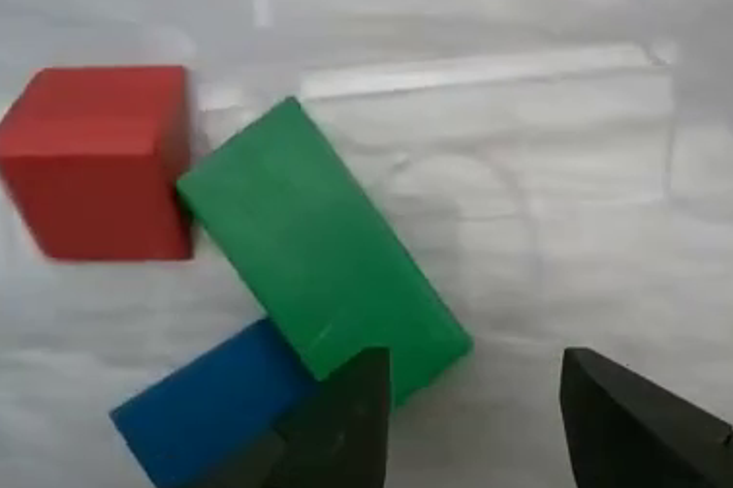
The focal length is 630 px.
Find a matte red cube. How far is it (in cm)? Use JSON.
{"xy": [92, 161], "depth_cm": 11.5}
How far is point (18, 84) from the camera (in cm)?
13.1
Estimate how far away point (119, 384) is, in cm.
13.4
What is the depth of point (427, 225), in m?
0.134
